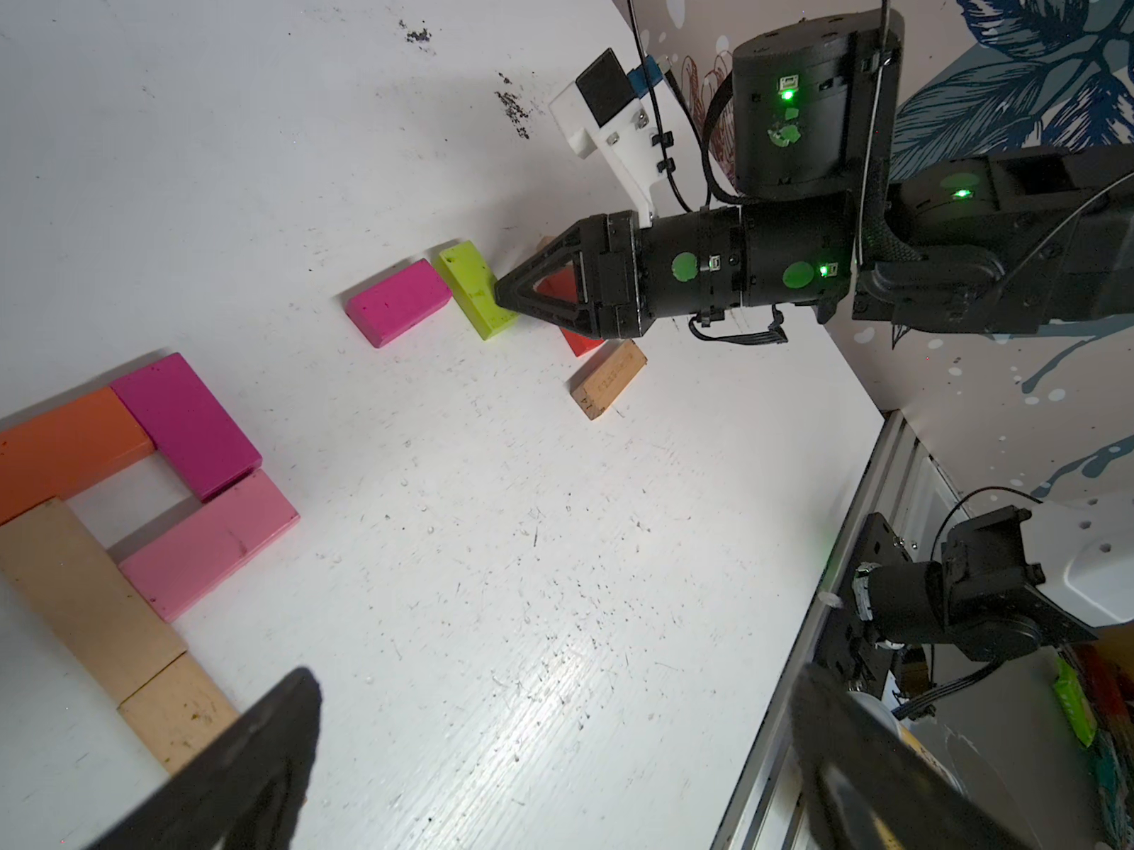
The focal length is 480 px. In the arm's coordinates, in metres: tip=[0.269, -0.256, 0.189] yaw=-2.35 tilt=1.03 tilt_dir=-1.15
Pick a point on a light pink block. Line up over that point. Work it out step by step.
Light pink block: at (174, 571)
Spot straight below the gripper: (366, 675)
Offset right in the image ~ -0.085 m
Offset up in the image ~ 0.036 m
Image right, in the arm's axes = (cos(yaw), sin(yaw)) = (cos(-2.35), sin(-2.35)) = (-0.703, -0.711)
Image up, in the arm's axes = (-sin(yaw), cos(yaw)) = (0.711, -0.703)
Move = offset right * image right + offset up * image up = -0.085 * (-0.703, -0.711) + 0.036 * (0.711, -0.703) = (0.085, 0.035) m
Goal = tip + move = (0.269, -0.256) + (0.085, 0.035) = (0.354, -0.221) m
Distance to move = sqrt(0.085**2 + 0.035**2) = 0.092 m
Lined up to begin with (within 0.02 m)? 0.092 >= 0.02, so no
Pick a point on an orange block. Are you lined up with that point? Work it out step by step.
Orange block: at (47, 458)
Spot straight below the gripper: (366, 675)
Offset right in the image ~ -0.136 m
Offset up in the image ~ 0.072 m
Image right, in the arm's axes = (cos(yaw), sin(yaw)) = (cos(-2.35), sin(-2.35)) = (-0.703, -0.711)
Image up, in the arm's axes = (-sin(yaw), cos(yaw)) = (0.711, -0.703)
Move = offset right * image right + offset up * image up = -0.136 * (-0.703, -0.711) + 0.072 * (0.711, -0.703) = (0.147, 0.046) m
Goal = tip + move = (0.269, -0.256) + (0.147, 0.046) = (0.416, -0.210) m
Distance to move = sqrt(0.147**2 + 0.046**2) = 0.154 m
Lined up (within 0.02 m)? 0.154 >= 0.02, so no
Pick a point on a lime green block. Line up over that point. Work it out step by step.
Lime green block: at (463, 267)
Spot straight below the gripper: (366, 675)
Offset right in the image ~ 0.021 m
Offset up in the image ~ 0.229 m
Image right, in the arm's axes = (cos(yaw), sin(yaw)) = (cos(-2.35), sin(-2.35)) = (-0.703, -0.711)
Image up, in the arm's axes = (-sin(yaw), cos(yaw)) = (0.711, -0.703)
Move = offset right * image right + offset up * image up = 0.021 * (-0.703, -0.711) + 0.229 * (0.711, -0.703) = (0.148, -0.176) m
Goal = tip + move = (0.269, -0.256) + (0.148, -0.176) = (0.417, -0.432) m
Distance to move = sqrt(0.148**2 + (-0.176)**2) = 0.230 m
Lined up to begin with (within 0.02 m)? 0.230 >= 0.02, so no
